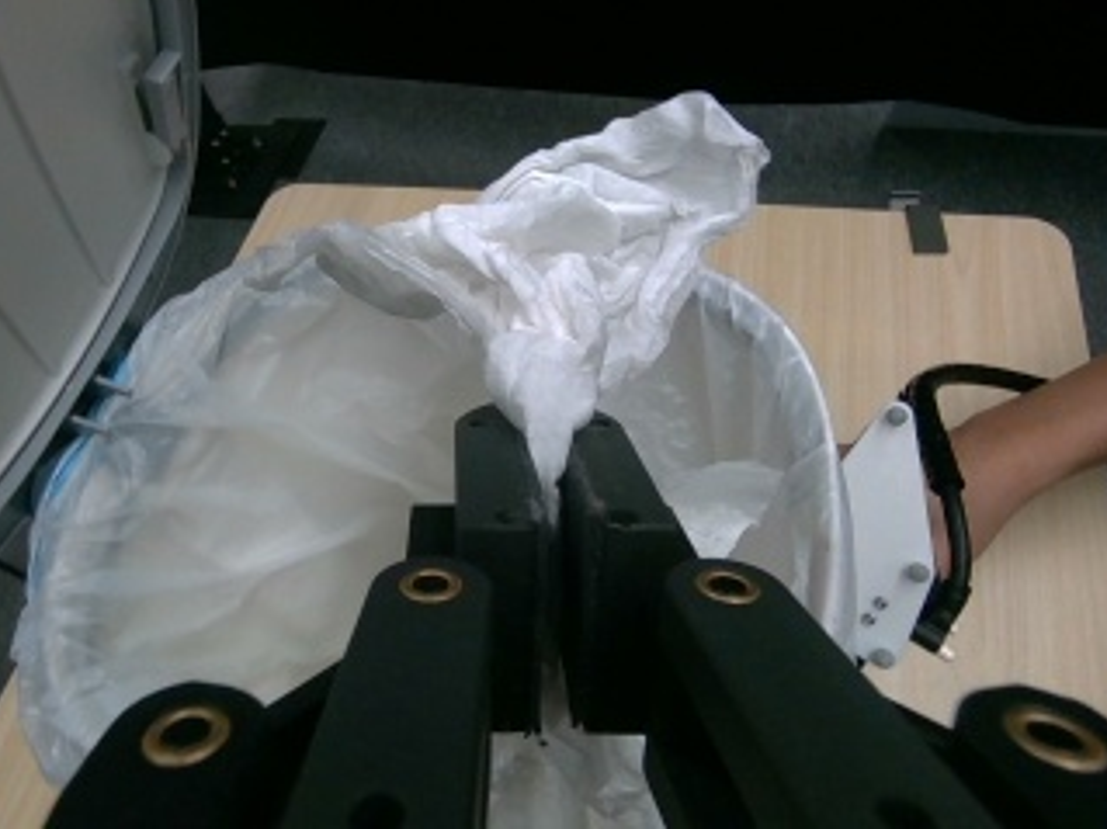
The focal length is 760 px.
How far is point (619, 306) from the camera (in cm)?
13.3
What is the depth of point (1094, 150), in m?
1.295
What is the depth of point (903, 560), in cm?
25.4
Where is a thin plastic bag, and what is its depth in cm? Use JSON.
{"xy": [532, 300], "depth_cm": 12.3}
